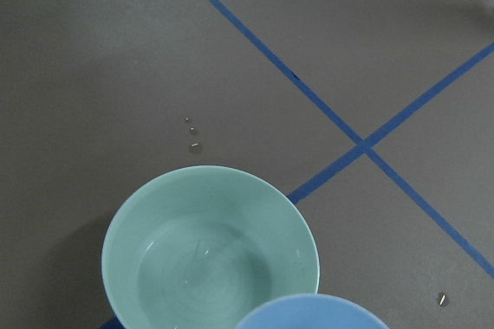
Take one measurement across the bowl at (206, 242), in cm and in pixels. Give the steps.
True size ≈ 11.6 cm
Edge pixels: (120, 321), (284, 197)
Apparent size = √((284 - 120)² + (321 - 197)²) = 206 px
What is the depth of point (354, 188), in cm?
33.3
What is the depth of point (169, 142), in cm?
30.2
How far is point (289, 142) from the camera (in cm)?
33.6
